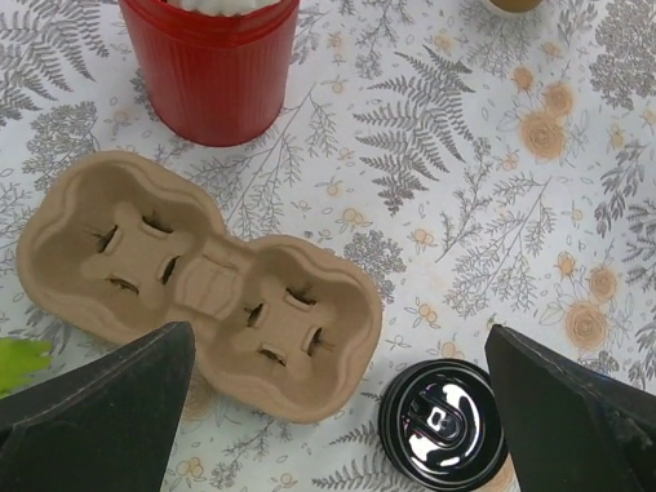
From the camera's point of view, which is nearer: pixel <49, 146> or pixel <595, 173>? Answer: Pixel <49, 146>.
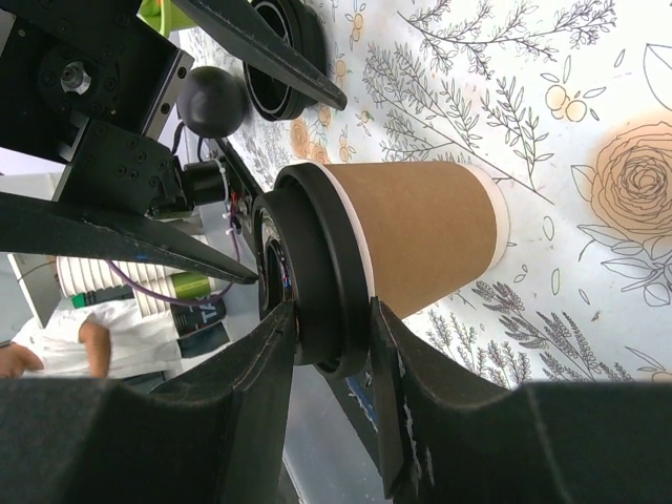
From the camera's point of view, which is nearer: pixel <399, 337> or pixel <527, 222>? Answer: Pixel <399, 337>.
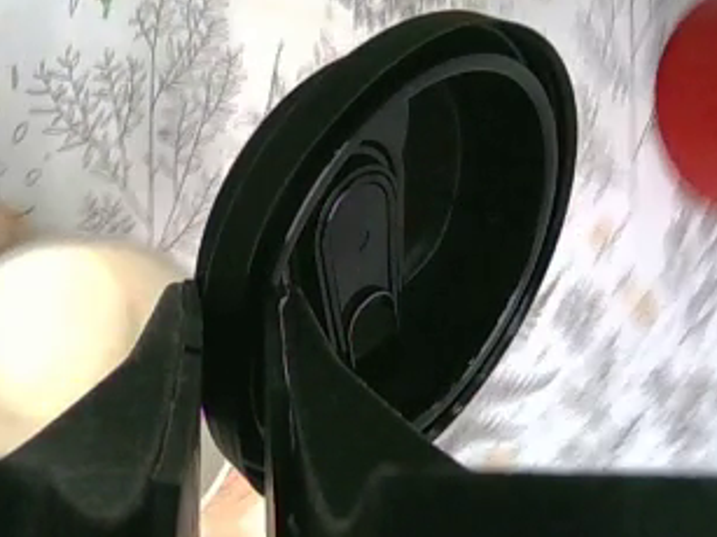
From the camera's point of view, which is nearer: pixel <286, 12> or pixel <582, 402>? Answer: Pixel <286, 12>.
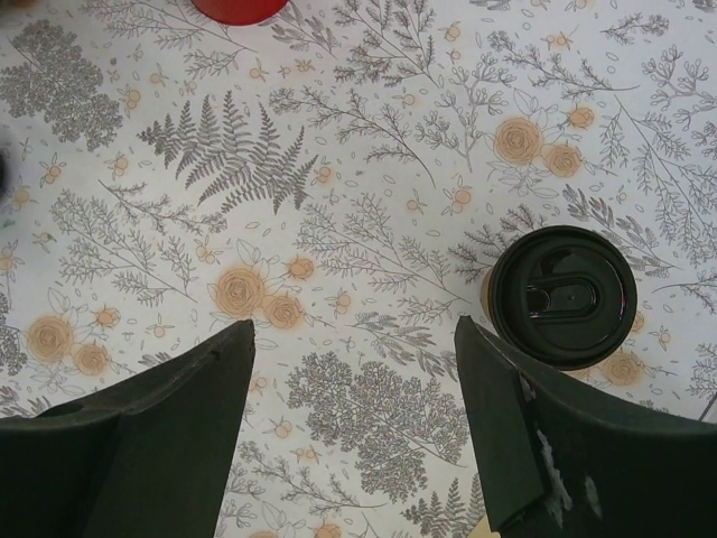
From the camera's point of view, which is nearer: pixel <606, 493> or pixel <384, 44>? Answer: Pixel <606, 493>.
